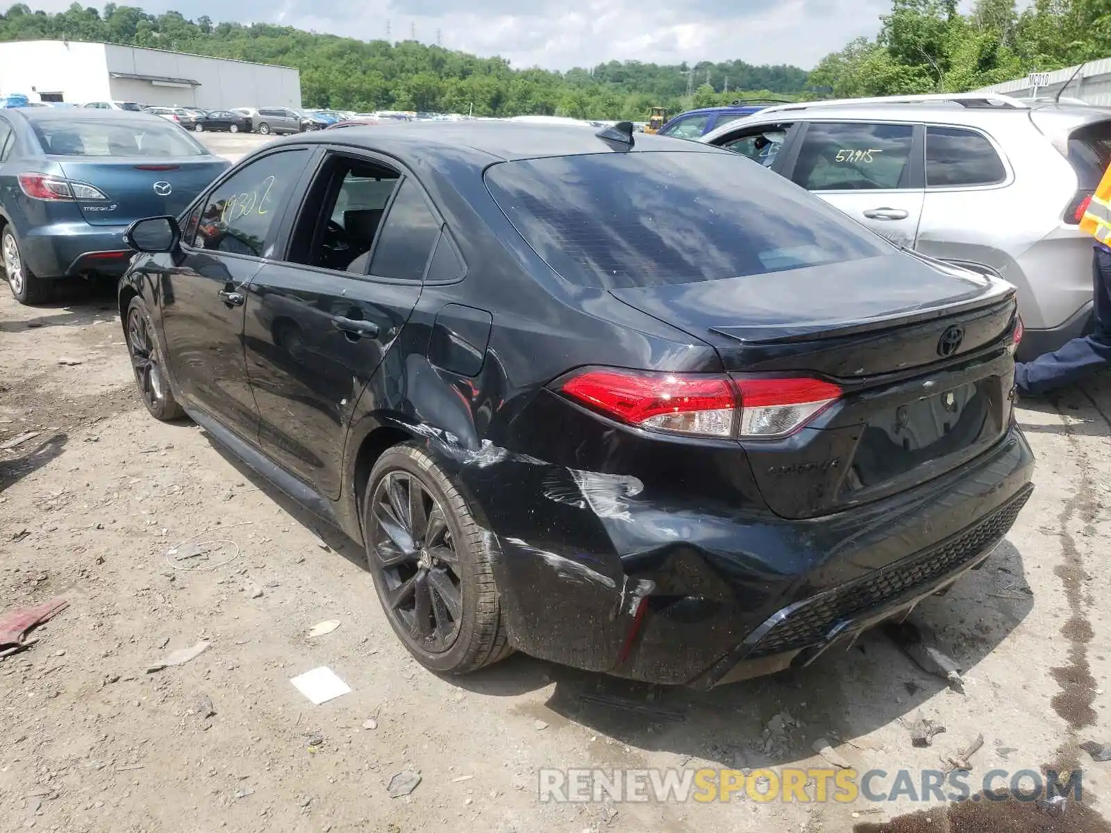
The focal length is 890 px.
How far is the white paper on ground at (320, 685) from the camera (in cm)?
295.3
